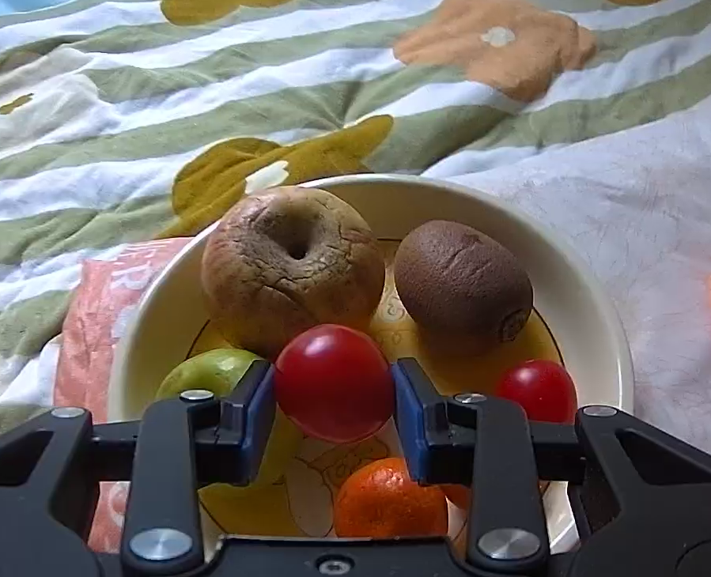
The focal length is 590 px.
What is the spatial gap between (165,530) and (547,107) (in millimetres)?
708

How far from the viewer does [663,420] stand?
221 mm

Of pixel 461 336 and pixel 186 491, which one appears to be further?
pixel 461 336

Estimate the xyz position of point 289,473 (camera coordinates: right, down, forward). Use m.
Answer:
(-0.025, 0.071, 0.219)

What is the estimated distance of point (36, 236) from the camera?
0.599m

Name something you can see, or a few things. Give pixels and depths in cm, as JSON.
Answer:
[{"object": "fuzzy brown kiwi", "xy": [463, 297], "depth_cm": 22.5}, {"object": "small glossy red tomato", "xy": [334, 380], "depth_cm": 13.8}, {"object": "wrinkled brownish apple", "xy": [290, 273], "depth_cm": 20.7}, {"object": "mandarin", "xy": [391, 503], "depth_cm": 17.8}, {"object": "round cream bowl", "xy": [593, 301], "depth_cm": 22.4}, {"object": "green apple", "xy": [209, 372], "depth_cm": 19.2}]

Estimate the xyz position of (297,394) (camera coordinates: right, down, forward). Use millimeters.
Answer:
(-14, 26, 140)

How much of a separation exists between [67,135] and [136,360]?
23.88 inches

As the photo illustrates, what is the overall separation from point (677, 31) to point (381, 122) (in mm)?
511

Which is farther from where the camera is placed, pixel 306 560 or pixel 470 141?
pixel 470 141

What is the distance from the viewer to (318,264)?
0.692 ft

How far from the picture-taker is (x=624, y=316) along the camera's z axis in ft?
0.836

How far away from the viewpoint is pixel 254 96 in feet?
2.331

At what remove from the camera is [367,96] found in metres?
0.708

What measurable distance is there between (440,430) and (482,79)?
0.658 meters

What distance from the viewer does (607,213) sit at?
0.295m

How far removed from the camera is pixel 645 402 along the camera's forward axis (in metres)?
0.228

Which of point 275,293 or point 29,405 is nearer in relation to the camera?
point 275,293
